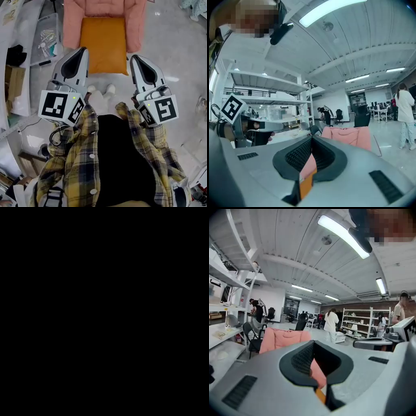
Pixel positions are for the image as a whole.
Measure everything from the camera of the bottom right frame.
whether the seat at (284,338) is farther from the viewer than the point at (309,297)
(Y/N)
N
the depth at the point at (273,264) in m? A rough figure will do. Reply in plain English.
The camera is separated from the point at (273,264) by 1.9 m.
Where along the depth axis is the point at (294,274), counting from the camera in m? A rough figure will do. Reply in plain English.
The point at (294,274) appears at a camera distance of 2.6 m.
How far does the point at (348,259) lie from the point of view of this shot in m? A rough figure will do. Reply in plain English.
The picture puts the point at (348,259) at a depth of 1.3 m.
